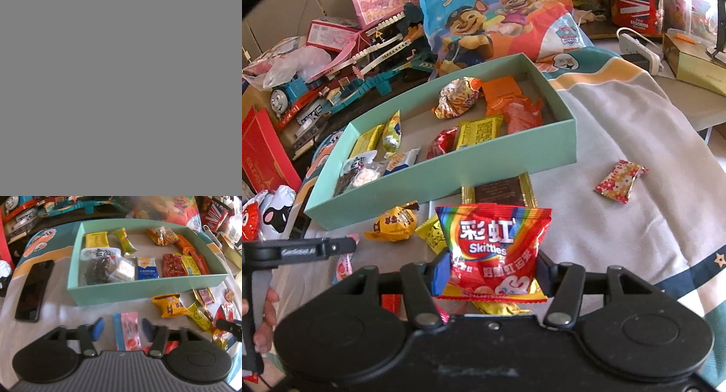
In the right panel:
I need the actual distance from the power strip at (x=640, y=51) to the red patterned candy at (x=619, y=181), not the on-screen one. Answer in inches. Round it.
16 in or so.
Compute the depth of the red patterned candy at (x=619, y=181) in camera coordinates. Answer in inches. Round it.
Somewhere near 8 in.
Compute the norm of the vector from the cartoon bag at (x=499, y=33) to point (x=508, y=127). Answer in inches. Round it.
I'd say 11 in.
